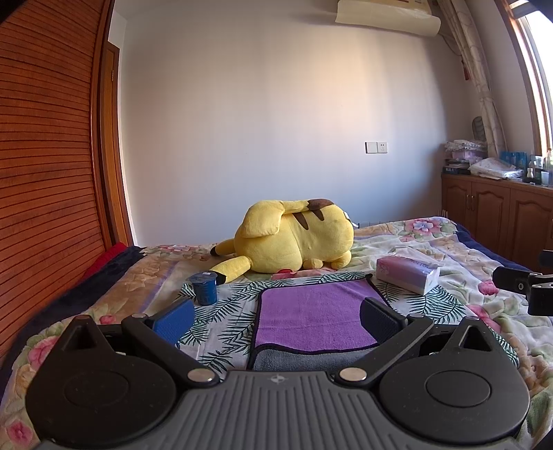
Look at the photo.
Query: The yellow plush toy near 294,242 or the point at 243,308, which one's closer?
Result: It looks like the point at 243,308 is nearer.
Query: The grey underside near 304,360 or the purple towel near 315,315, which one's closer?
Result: It looks like the grey underside is nearer.
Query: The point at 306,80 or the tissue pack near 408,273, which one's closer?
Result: It looks like the tissue pack near 408,273 is nearer.
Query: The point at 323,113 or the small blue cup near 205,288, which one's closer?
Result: It looks like the small blue cup near 205,288 is nearer.
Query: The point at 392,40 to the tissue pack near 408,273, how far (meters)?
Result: Approximately 1.954 m.
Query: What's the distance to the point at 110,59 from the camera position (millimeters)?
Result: I'd say 1278 mm.
